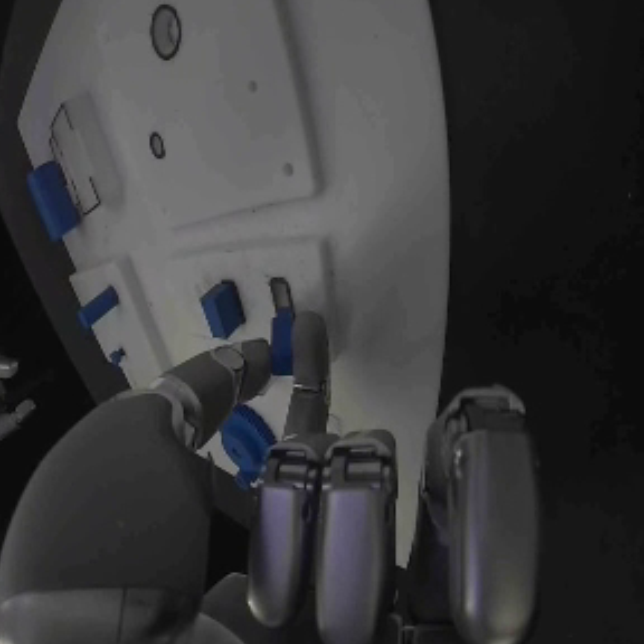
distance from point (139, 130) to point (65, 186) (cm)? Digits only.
14.5
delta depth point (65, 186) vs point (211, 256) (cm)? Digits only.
4.8
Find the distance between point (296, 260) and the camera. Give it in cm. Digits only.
13.8
